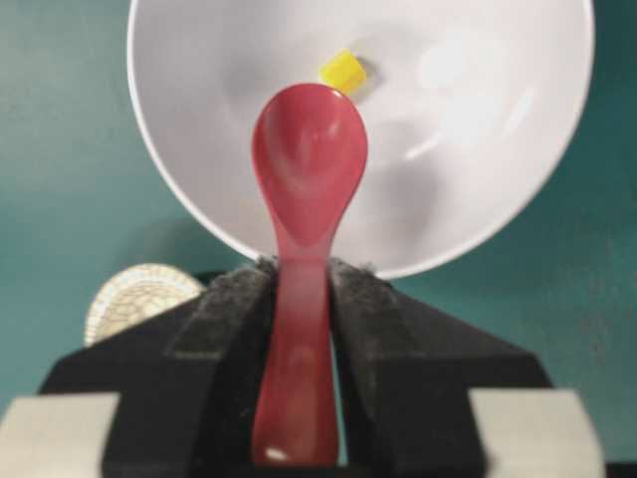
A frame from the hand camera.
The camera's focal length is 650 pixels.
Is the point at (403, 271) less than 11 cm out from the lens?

Nope

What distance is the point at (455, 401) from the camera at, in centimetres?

7.8 cm

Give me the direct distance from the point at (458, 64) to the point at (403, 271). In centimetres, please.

9.9 cm

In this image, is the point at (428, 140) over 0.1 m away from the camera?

Yep

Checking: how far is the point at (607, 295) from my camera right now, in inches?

10.5 in

